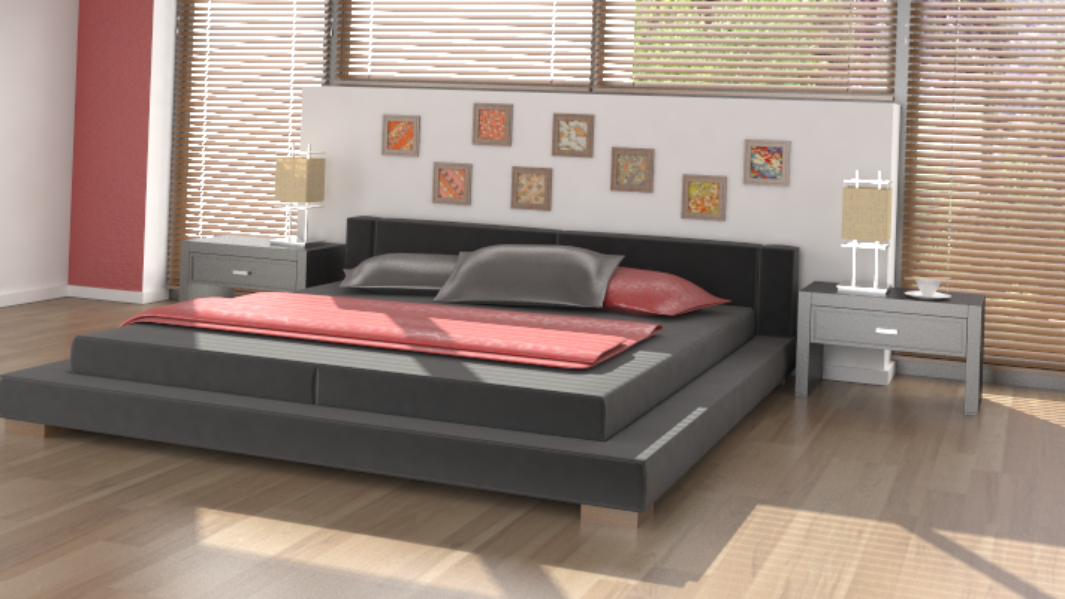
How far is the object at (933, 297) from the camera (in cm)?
530.7
